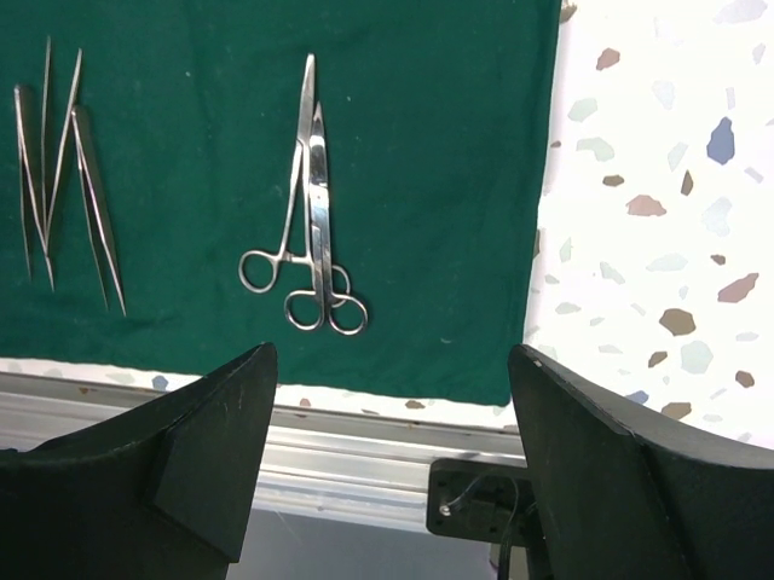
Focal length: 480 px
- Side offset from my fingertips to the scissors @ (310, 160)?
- 4.6 cm to the left, more or less.
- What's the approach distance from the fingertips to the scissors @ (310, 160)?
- 14.2 cm more.
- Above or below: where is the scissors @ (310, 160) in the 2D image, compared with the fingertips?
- In the 2D image, the scissors @ (310, 160) is above the fingertips.
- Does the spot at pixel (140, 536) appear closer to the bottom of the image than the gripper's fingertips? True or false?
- True.
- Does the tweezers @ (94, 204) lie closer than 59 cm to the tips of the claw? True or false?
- true
